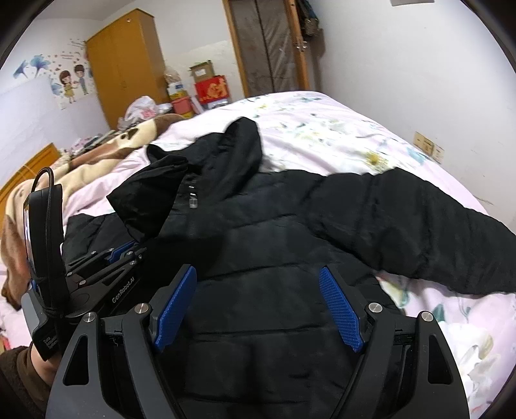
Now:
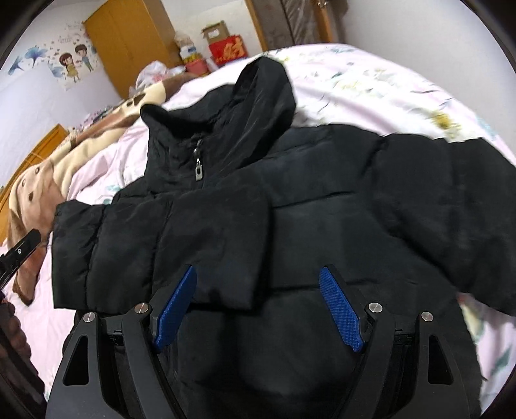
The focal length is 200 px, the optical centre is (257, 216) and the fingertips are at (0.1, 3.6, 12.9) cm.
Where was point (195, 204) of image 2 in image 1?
[191, 225]
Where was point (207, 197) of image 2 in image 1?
[200, 220]
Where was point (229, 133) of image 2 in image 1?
[215, 176]
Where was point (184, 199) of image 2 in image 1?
[183, 221]
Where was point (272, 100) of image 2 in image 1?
[246, 153]
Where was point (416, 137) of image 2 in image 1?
[346, 175]
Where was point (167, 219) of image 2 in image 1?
[167, 235]
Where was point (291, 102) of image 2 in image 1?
[259, 154]
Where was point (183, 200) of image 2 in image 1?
[181, 222]
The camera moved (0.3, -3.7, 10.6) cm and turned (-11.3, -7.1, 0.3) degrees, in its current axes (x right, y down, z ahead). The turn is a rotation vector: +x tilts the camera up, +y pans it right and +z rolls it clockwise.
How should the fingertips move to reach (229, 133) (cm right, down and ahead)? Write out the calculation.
Same point in image 1: (215, 176)
Lens distortion: small
Without the rotation = (215, 176) rotated by (11.3, 7.1, -0.3) degrees = (238, 134)
Parallax in x = 238 - 229 = 9 px, too small to triangulate
Estimated depth ≈ 25.0 cm
Right of the camera ≈ -3.7 cm
Down from the camera ≈ -11.3 cm
Offset = (right, down, depth) - fingertips = (-3.7, -11.3, 25.0) - (0.1, 3.6, 12.9) = (-3.8, -14.9, 12.1) cm
Would closing now pinch that exact spot? no
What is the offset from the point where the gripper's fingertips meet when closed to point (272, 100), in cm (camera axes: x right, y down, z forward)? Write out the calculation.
Same point in image 1: (246, 153)
Lens distortion: too large to triangulate
Estimated depth ≈ 22.8 cm
Right of the camera ≈ 2.0 cm
Down from the camera ≈ -15.2 cm
Offset = (right, down, depth) - fingertips = (2.0, -15.2, 22.8) - (0.1, 3.6, 12.9) = (1.9, -18.8, 9.9) cm
Would closing now pinch that exact spot? no
